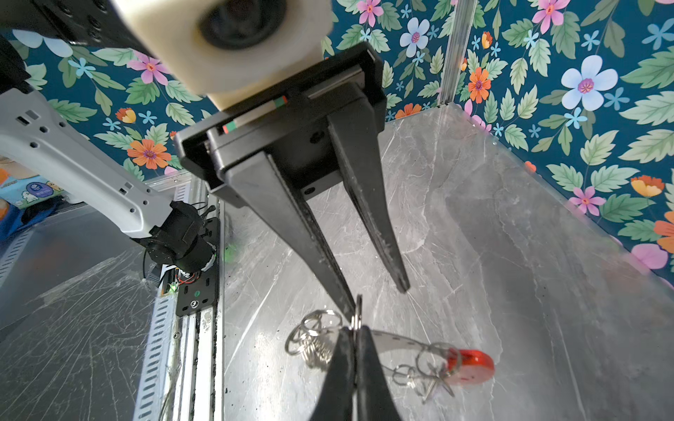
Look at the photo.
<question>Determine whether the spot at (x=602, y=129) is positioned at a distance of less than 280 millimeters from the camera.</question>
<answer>Nope.</answer>
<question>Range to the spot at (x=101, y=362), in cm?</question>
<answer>39.5 centimeters.</answer>
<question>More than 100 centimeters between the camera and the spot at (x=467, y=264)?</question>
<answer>Nope.</answer>
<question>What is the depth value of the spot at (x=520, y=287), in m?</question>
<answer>0.405 meters or so.</answer>
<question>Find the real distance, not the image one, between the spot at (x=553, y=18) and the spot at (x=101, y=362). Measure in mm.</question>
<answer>Estimated: 1000 millimeters.</answer>
